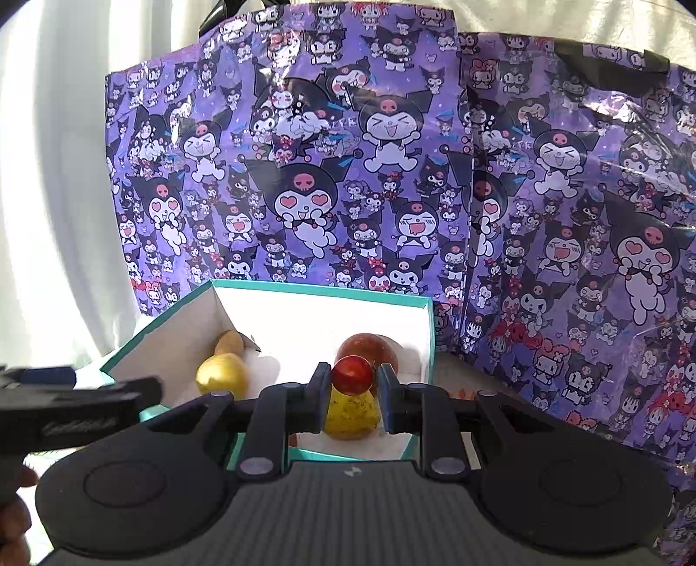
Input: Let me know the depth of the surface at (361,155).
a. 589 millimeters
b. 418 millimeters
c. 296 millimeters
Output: c. 296 millimeters
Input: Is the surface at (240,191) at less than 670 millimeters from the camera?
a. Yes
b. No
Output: a. Yes
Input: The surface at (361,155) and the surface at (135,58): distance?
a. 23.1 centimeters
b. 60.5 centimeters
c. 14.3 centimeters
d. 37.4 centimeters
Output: d. 37.4 centimeters
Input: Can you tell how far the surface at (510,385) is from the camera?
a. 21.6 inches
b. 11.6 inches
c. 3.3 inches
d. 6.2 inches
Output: b. 11.6 inches
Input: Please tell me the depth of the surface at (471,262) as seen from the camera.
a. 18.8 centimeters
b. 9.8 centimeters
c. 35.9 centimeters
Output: c. 35.9 centimeters
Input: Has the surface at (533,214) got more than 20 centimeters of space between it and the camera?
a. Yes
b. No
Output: a. Yes
